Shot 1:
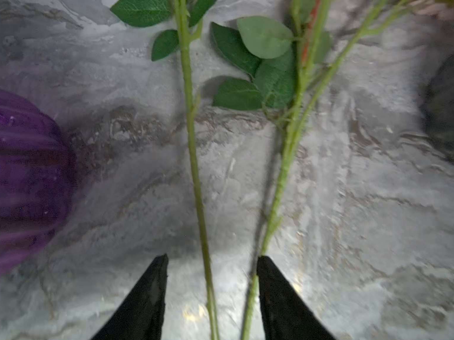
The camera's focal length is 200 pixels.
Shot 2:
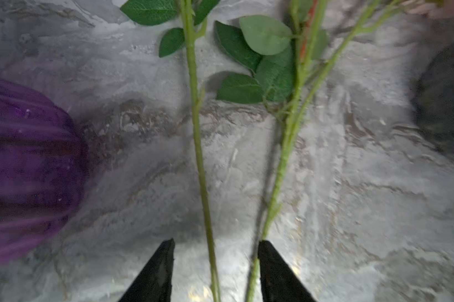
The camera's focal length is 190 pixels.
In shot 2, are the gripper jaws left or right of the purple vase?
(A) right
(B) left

A

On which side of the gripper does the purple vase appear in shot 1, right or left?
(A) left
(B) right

A

